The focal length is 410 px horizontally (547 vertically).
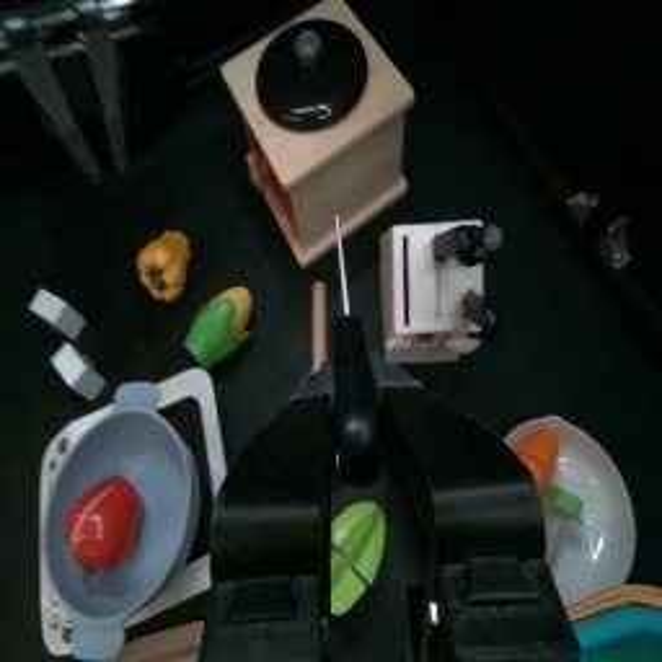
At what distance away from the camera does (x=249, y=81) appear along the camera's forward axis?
1.397ft

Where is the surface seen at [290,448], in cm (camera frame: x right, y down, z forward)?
(-0.9, 2.0, 8.9)

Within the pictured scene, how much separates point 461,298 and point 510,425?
0.135 meters

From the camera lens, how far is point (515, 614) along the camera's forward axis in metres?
0.067

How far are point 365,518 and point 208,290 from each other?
0.869 feet

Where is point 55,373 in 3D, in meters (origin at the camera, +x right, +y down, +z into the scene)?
(-0.315, 0.038, 0.456)

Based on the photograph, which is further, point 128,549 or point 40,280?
point 40,280

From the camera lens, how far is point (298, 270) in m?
0.470

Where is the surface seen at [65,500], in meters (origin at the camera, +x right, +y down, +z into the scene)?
(-0.225, 0.109, 0.339)

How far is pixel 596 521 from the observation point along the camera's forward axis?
13.56 inches

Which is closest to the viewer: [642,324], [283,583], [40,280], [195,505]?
[283,583]

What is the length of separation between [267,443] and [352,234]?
15.89 inches

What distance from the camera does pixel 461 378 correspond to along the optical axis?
0.407 metres

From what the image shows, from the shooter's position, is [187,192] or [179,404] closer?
[179,404]

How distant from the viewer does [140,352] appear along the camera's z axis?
0.454 m

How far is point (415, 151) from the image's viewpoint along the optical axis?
1.687 ft

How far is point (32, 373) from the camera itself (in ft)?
1.507

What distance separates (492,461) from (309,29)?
1.390 ft

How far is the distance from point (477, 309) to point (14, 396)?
493 mm

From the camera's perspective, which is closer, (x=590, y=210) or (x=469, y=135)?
(x=590, y=210)

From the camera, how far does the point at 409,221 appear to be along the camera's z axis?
478mm

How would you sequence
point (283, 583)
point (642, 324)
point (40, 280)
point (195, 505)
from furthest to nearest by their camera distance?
point (40, 280) > point (642, 324) > point (195, 505) > point (283, 583)

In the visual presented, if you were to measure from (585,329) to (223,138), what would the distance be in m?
0.476
